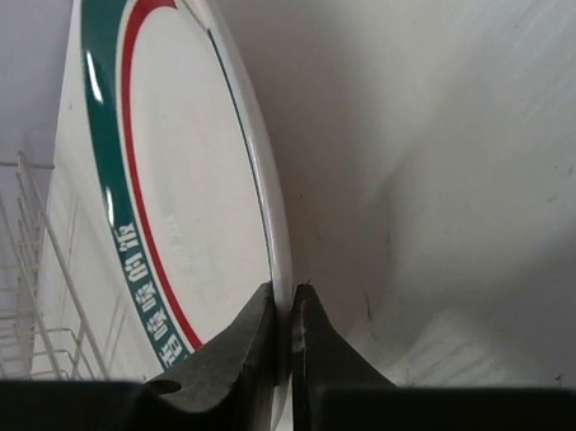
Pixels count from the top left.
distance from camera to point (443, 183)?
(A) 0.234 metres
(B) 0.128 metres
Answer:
(B) 0.128 metres
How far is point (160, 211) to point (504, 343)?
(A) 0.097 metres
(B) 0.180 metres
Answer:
(B) 0.180 metres
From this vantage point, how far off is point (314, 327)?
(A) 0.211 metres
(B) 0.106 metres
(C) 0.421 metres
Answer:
(B) 0.106 metres
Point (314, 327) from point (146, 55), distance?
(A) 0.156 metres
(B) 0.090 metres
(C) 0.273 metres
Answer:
(A) 0.156 metres
